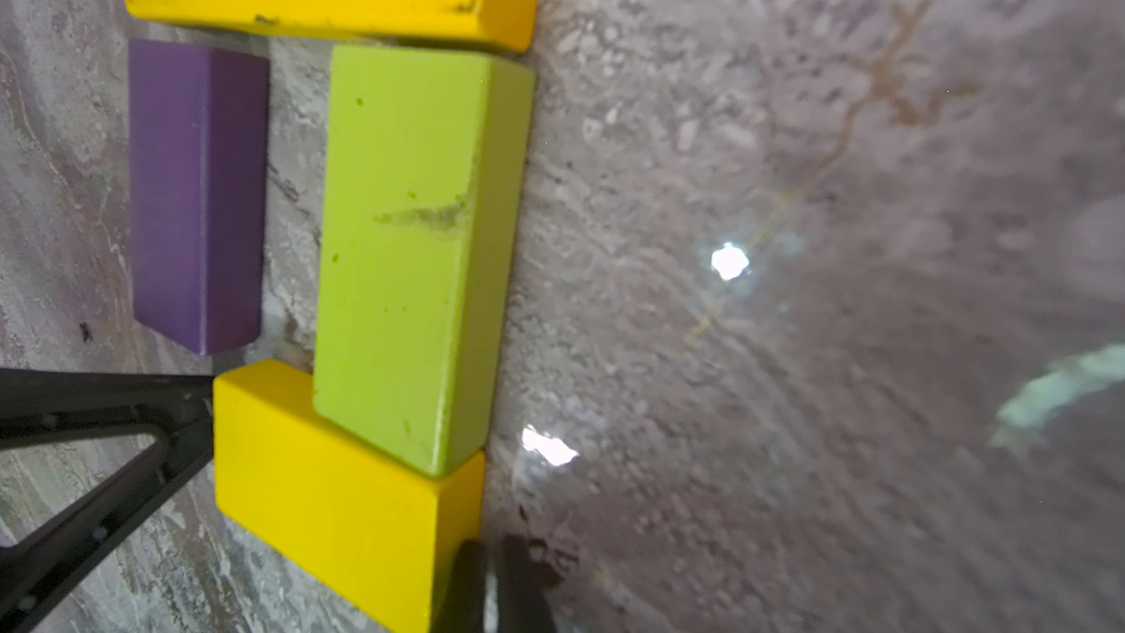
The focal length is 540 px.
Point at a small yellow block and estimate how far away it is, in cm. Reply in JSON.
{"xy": [366, 522], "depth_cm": 9.4}
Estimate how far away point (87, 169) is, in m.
0.164
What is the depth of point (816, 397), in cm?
6.9
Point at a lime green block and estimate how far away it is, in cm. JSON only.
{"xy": [430, 110], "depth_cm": 7.7}
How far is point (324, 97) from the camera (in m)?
0.108
